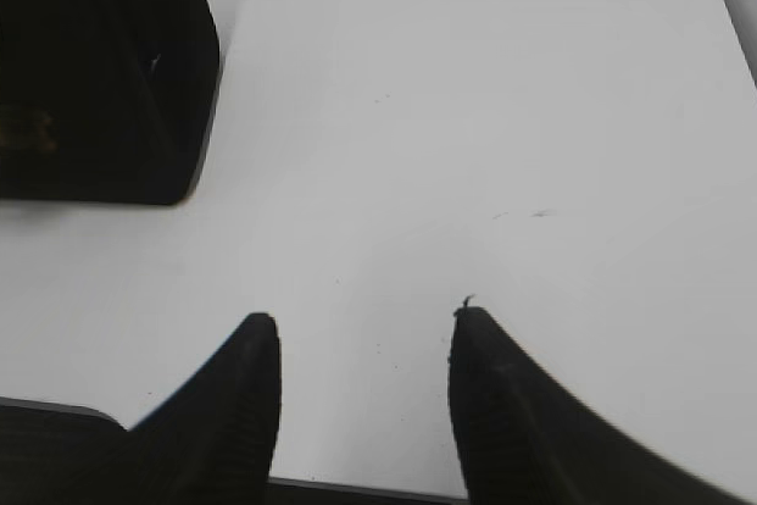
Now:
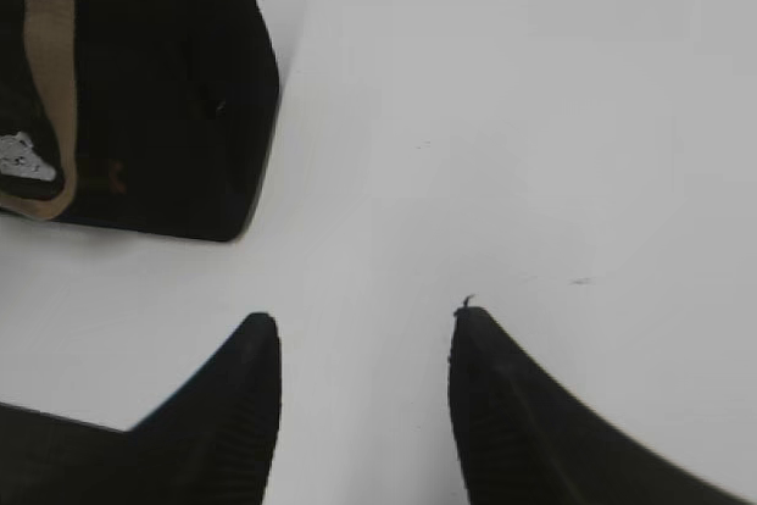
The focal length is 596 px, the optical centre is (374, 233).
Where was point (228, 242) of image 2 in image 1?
[170, 206]
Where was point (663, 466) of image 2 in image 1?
on the gripper
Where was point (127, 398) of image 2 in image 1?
[65, 372]
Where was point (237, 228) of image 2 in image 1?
[180, 193]
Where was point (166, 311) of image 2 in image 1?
[107, 280]
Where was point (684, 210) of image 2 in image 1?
[637, 145]
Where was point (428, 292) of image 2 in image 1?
[388, 240]
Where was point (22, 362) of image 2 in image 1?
out of view
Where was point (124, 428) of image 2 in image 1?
[64, 404]
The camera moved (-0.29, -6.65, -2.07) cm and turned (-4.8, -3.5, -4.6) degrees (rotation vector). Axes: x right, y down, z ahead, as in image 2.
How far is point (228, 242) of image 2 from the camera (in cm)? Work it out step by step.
Match in image 1: (170, 206)
Lens distortion: small
Without the rotation = (170, 206) rotated by (4.8, 3.5, 4.6) degrees = (213, 142)
Parallax in y = 142 - 242 = -100 px
Pixels from centre = 142 - 233 = -91 px
Depth = (focal length · move down - pixels from centre · move ahead) / parallax = (596 · (-6.65) - (-91) · (-2.07)) / (-100) = (-3963.4 - 188.37) / (-100) = -4151.77 / (-100) = 41.5 cm
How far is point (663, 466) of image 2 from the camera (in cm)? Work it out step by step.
Match in image 1: it moves with the camera, so can't triangulate
Estimated depth ≈ 7.1 cm
